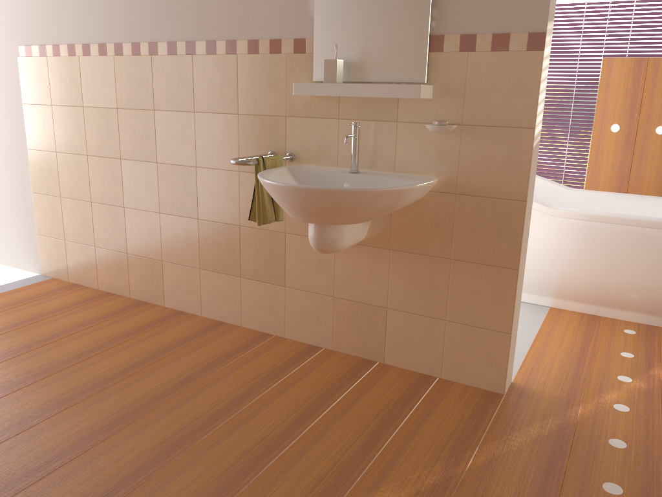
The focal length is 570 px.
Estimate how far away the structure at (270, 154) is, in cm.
247.7
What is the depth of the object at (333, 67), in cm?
231.6
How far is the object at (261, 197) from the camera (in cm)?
248.0
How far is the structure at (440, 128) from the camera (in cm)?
219.4
